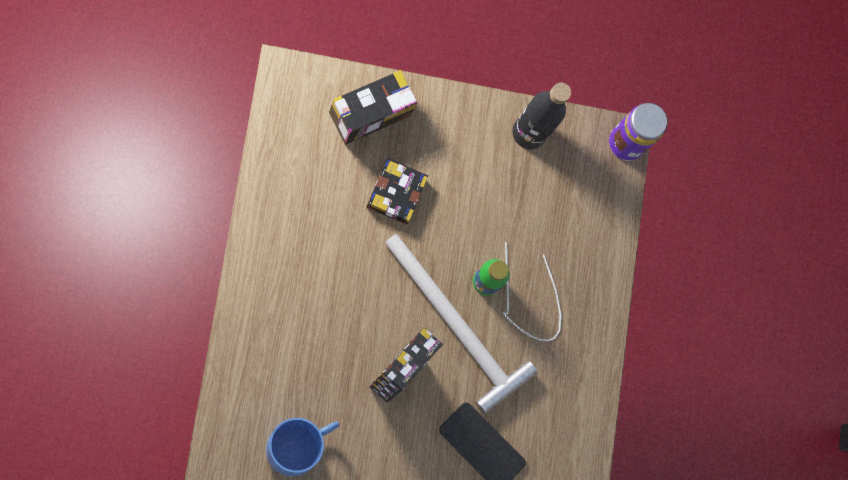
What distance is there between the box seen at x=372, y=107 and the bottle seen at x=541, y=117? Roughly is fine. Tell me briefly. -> Roughly 0.3 m.
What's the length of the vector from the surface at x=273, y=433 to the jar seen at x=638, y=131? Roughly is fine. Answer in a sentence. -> It's about 0.8 m.
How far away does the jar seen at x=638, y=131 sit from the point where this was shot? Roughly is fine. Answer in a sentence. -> The jar seen at x=638, y=131 sits about 2.7 m away.
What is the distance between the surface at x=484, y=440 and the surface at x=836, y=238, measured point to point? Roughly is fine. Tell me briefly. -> About 1.5 m.
